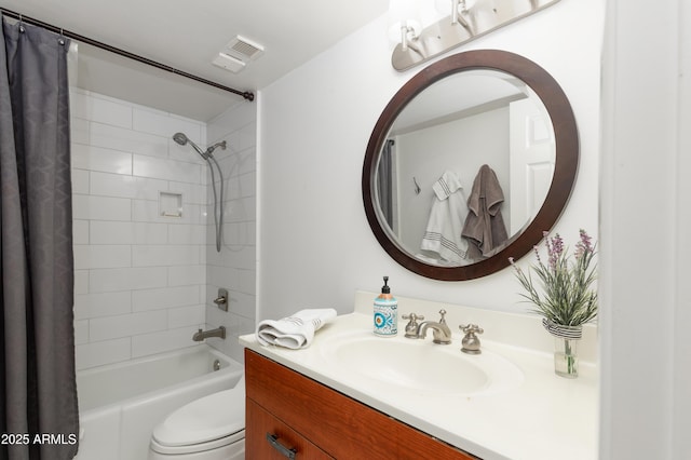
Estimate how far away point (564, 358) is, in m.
0.75
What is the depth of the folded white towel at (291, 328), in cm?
95.2
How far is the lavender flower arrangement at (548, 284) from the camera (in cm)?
76.2
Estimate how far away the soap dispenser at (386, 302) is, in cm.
105.5
